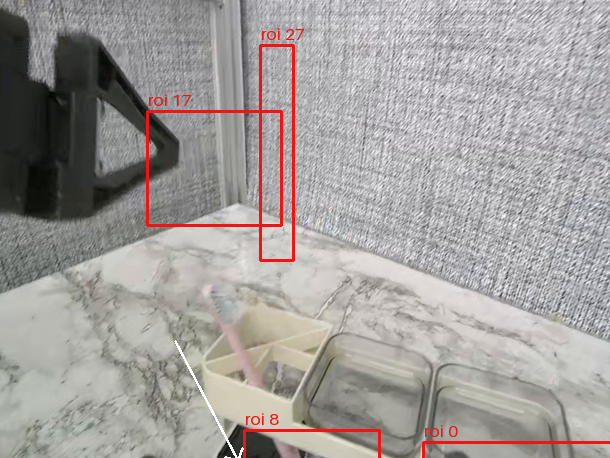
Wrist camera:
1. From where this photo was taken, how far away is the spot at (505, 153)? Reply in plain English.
Looks like 53.4 centimeters.
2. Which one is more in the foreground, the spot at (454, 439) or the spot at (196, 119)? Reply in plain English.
It looks like the spot at (454, 439) is nearer.
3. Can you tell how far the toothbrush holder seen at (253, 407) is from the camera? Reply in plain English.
About 25.6 centimeters.
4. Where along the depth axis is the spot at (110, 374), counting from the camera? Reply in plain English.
The spot at (110, 374) sits about 42.3 centimeters away.
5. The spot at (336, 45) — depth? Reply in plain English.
66.5 centimeters from the camera.
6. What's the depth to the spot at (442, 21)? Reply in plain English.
It's 55.0 centimeters away.
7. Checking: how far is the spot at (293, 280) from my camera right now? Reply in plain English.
Estimated at 61.5 centimeters.
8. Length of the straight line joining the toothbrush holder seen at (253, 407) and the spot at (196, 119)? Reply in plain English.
Just about 61.1 centimeters.
